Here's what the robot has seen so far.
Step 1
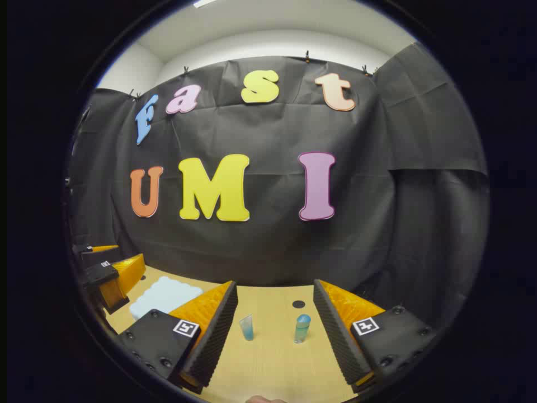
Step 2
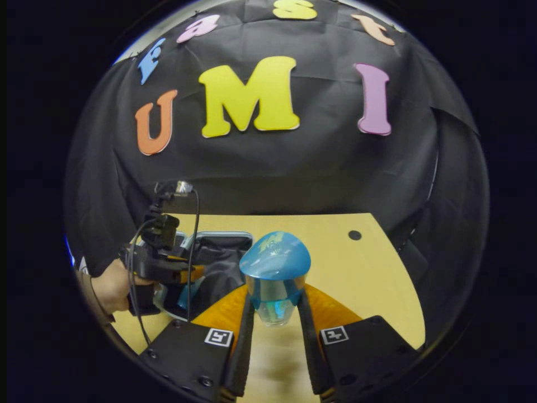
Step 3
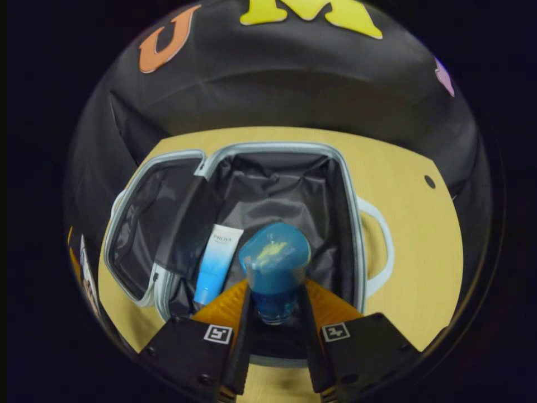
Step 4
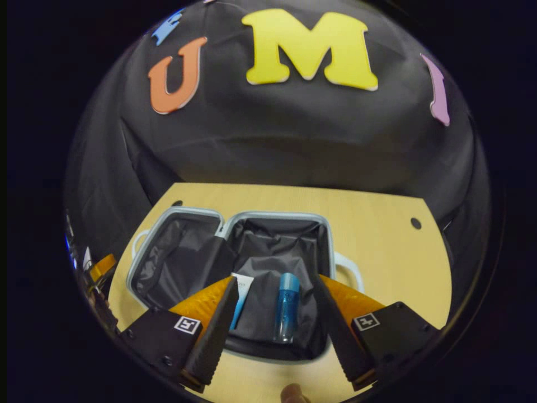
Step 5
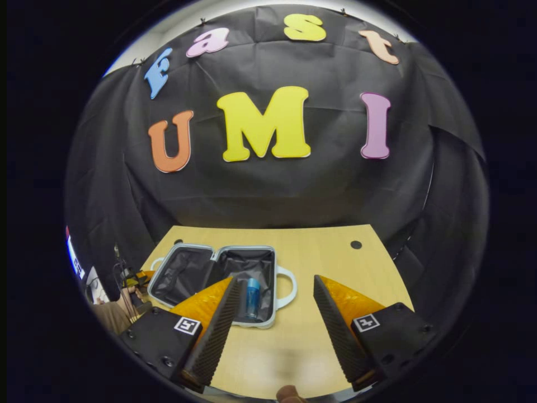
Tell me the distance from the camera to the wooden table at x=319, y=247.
30 inches

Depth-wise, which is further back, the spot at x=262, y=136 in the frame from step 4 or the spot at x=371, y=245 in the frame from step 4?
The spot at x=262, y=136 in the frame from step 4

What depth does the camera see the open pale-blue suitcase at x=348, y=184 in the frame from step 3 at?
9 inches

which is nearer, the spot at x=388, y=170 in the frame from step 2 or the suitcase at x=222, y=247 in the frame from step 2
The suitcase at x=222, y=247 in the frame from step 2

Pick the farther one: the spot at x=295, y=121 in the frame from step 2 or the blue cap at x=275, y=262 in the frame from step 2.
The spot at x=295, y=121 in the frame from step 2

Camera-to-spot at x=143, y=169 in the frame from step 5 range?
34 inches

